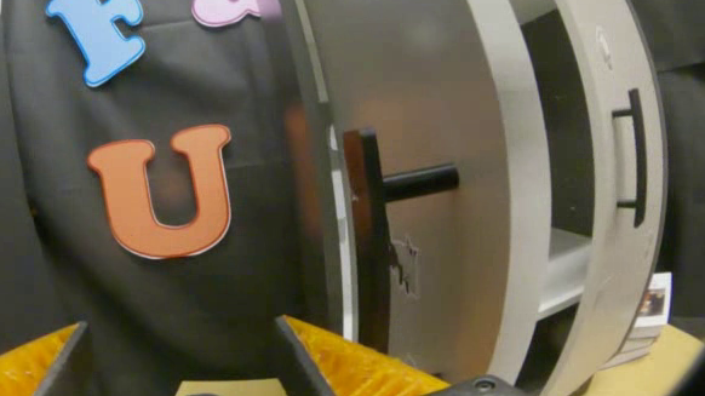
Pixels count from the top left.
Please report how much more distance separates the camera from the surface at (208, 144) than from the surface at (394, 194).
68.3cm behind.
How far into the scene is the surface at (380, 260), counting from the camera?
The camera is 13.0cm from the surface at (380, 260).
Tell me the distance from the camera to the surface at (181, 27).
Somewhere near 72.8cm.
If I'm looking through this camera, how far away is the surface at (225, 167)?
83.7cm, roughly.
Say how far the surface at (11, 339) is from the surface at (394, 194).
Roughly 84.6cm in a straight line.
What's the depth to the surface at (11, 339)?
Roughly 51.6cm.
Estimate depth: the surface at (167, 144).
The depth is 78.8cm.
